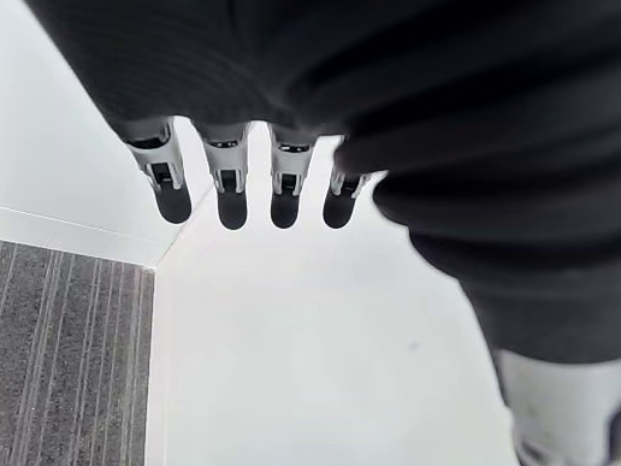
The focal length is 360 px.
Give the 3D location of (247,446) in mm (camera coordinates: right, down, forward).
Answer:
(-57, 189, 323)

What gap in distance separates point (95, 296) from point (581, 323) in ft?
2.226

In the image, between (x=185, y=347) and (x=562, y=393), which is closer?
(x=562, y=393)

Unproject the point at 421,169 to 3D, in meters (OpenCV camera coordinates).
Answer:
(0.019, -0.011, 0.062)

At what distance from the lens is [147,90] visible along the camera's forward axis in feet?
0.241

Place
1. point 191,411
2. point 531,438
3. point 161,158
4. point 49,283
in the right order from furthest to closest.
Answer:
point 49,283 → point 191,411 → point 161,158 → point 531,438

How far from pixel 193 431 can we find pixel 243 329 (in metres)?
0.151

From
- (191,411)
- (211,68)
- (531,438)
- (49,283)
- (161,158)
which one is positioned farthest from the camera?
(49,283)

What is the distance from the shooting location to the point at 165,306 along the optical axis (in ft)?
1.945

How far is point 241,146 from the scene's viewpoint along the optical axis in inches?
5.32

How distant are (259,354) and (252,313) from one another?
0.042 m

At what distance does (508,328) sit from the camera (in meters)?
0.077

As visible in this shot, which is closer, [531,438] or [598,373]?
[598,373]

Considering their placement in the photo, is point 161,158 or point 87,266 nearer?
point 161,158

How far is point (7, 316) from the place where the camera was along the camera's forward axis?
0.513m

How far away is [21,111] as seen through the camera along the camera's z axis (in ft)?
1.149

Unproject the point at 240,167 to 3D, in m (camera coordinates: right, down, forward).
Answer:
(-0.030, -0.027, 0.151)

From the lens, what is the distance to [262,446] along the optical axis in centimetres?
30.4

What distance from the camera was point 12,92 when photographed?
0.329 meters

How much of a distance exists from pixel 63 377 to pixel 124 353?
3.47 inches

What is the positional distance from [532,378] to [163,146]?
0.120m

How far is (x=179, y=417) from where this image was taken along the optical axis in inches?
17.79

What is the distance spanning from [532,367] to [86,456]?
0.613 metres
